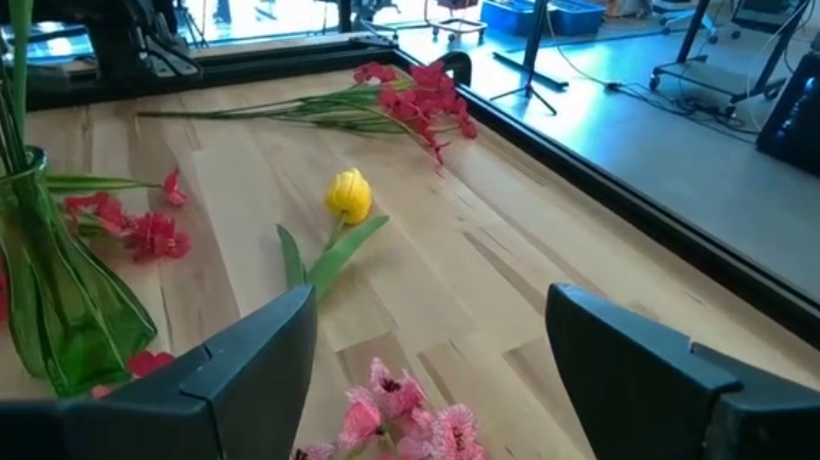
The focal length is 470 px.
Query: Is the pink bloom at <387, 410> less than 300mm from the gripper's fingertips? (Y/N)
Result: Y.
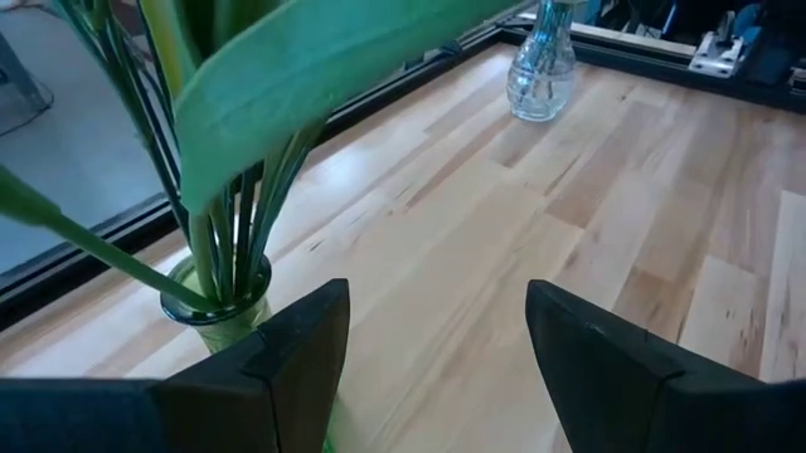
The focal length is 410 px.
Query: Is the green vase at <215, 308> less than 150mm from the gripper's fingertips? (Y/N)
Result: Y.
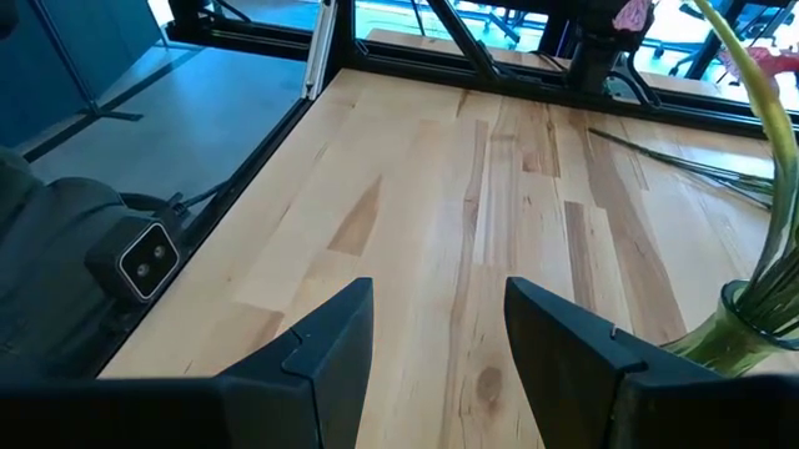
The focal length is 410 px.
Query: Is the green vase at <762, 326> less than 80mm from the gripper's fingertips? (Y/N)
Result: N.
